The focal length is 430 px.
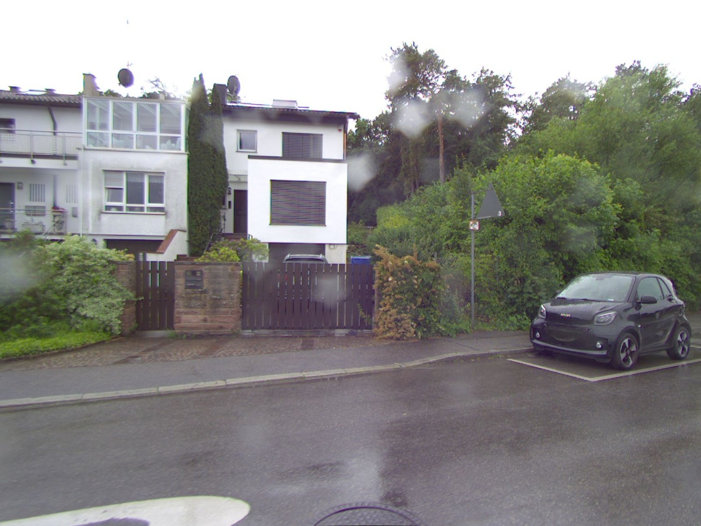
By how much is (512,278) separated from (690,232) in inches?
397

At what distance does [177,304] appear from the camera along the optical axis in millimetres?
8909

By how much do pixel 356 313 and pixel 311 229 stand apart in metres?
8.89

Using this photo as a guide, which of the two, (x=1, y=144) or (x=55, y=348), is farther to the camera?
(x=1, y=144)

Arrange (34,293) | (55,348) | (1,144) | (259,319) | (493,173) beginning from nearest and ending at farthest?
(55,348)
(34,293)
(259,319)
(493,173)
(1,144)

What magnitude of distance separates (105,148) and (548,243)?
1642 cm

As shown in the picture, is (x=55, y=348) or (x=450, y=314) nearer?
(x=55, y=348)

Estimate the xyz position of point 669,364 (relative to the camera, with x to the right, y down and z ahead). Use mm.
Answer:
(5480, 1685, 7105)

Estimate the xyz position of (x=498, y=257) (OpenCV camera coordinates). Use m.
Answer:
(3.79, -0.14, 10.83)

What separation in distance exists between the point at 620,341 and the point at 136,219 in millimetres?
16874

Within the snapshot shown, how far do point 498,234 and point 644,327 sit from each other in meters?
4.63

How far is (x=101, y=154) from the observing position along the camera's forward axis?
17.3 meters

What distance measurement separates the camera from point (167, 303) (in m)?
9.20

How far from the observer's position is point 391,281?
830 centimetres

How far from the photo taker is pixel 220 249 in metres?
13.5

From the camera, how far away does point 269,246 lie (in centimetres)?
1827

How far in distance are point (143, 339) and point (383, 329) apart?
4.79 metres

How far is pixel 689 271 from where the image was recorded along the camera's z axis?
15.4 metres

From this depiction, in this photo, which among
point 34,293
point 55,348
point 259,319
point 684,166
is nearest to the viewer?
point 55,348

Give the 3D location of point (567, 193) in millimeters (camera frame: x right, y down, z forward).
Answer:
(6160, -1895, 11910)

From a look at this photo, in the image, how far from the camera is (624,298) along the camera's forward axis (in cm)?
695

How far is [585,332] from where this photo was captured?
22.8ft
